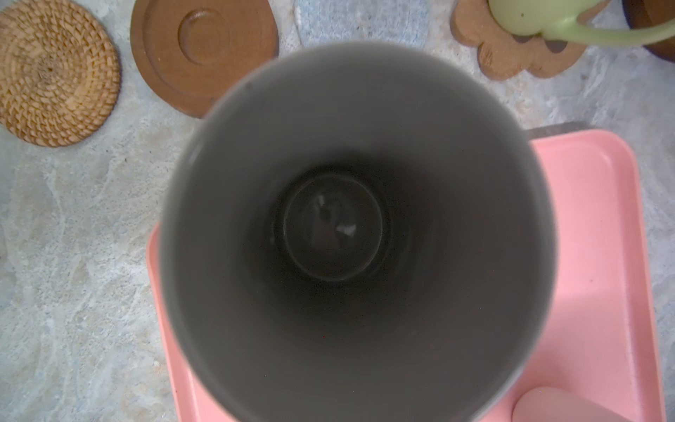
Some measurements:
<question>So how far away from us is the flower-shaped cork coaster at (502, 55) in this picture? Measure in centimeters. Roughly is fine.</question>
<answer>19 centimetres</answer>
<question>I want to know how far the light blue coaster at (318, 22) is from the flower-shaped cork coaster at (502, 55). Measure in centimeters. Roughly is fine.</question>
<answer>15 centimetres</answer>
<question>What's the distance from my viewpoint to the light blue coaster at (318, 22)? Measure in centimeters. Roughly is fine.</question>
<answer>19 centimetres</answer>
